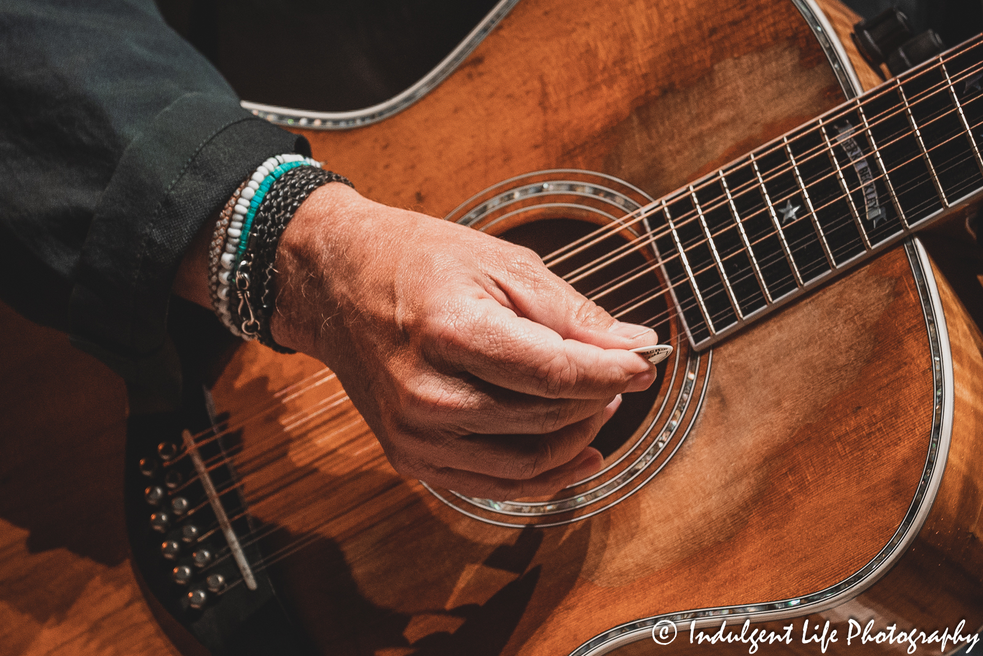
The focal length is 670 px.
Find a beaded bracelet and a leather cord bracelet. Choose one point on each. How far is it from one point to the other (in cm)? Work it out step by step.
Beaded bracelet: pixel (258, 242), depth ≈ 26.2 cm
Leather cord bracelet: pixel (265, 250), depth ≈ 26.3 cm
Gap in the image plane ≈ 0.4 cm
Depth gap = 26.3 - 26.2 = 0.1 cm
Total distance = sqrt(gap in the image plane^2 + depth gap^2) = sqrt(0.4^2 + 0.1^2) = 0.4 cm
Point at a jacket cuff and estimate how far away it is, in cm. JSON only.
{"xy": [162, 218], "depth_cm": 25.5}
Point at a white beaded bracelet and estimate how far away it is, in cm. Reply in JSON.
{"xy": [238, 235], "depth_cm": 26.3}
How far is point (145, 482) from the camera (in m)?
0.307
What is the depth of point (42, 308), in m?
0.277
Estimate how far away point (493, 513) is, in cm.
30.3
